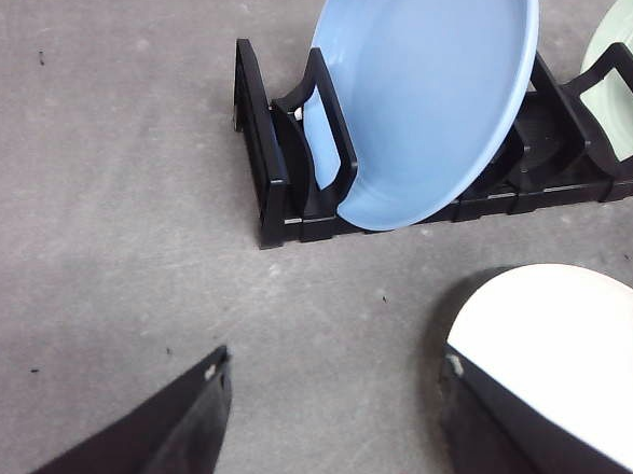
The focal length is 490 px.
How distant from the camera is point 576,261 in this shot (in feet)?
1.29

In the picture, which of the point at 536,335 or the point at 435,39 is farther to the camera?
the point at 536,335

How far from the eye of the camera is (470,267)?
37.3 centimetres

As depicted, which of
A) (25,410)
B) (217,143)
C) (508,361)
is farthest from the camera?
(217,143)

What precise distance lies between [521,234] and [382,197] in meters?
0.14

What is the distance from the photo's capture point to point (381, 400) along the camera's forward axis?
31.1 cm

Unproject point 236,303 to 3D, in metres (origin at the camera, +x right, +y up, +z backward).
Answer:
(-0.053, -0.044, -0.328)

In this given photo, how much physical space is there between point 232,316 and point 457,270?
0.17 m

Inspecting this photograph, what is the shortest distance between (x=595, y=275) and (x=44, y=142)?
1.359 feet

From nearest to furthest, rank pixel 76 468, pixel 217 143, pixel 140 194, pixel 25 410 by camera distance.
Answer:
pixel 76 468 → pixel 25 410 → pixel 140 194 → pixel 217 143

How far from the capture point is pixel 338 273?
35.2 centimetres

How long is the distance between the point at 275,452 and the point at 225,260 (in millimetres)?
129

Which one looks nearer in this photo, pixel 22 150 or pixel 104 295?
pixel 104 295

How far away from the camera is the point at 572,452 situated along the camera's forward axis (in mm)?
77

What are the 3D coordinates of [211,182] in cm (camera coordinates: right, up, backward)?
(-7.8, 4.1, -37.2)

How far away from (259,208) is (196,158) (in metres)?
0.06

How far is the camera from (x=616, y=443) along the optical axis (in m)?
0.32

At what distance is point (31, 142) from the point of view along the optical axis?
0.36 metres

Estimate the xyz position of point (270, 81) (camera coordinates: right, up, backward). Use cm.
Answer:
(-4.0, 13.7, -43.4)

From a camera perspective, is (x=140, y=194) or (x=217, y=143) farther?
(x=217, y=143)

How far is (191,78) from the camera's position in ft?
1.38

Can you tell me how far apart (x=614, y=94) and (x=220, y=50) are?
0.35 m

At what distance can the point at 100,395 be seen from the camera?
286mm
